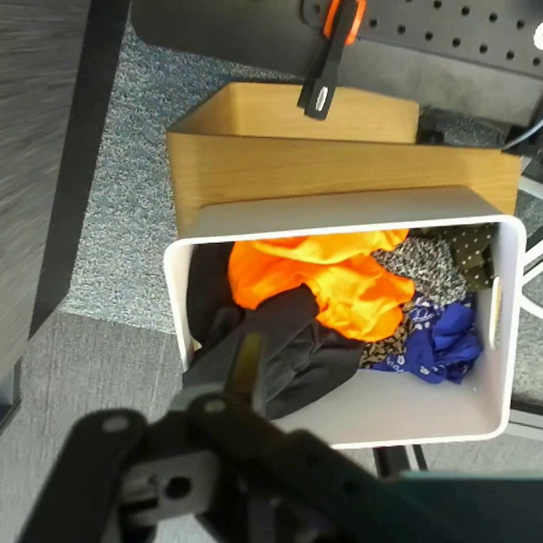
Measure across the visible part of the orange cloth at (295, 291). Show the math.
True span ≈ 23.2 cm
Opposite edges: (233, 296), (412, 283)
Span in the image = sqrt((412 - 233)^2 + (296 - 283)^2) = 179 px
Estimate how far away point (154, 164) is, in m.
1.412
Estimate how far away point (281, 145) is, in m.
0.710
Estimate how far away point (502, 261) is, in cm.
63.4
